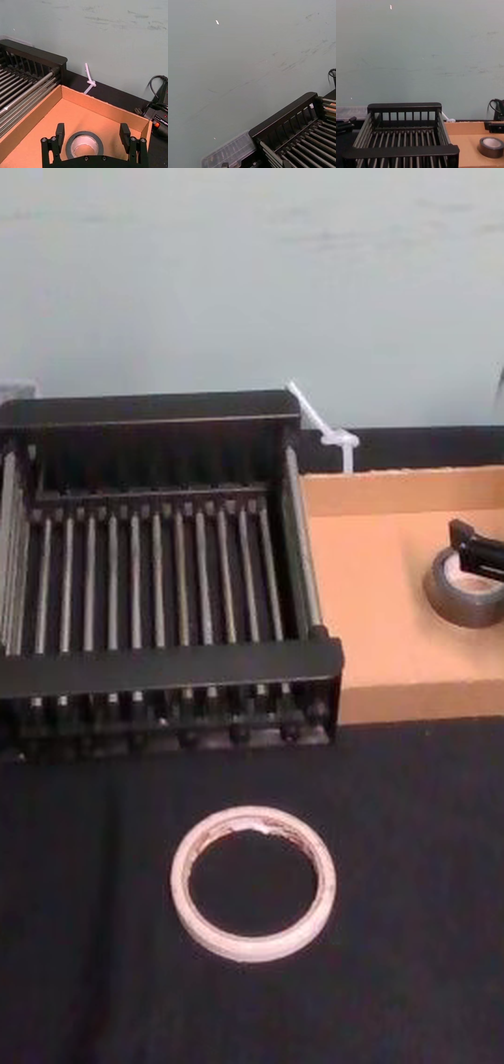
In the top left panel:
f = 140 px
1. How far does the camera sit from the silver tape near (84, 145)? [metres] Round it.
0.24 m.
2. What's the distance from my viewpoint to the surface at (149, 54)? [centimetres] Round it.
29 cm.
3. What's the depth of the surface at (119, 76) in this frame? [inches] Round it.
14 in.
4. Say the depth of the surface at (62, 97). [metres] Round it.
0.33 m.
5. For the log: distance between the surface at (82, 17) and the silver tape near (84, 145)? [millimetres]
278 mm.
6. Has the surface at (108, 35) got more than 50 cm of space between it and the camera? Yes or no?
No.
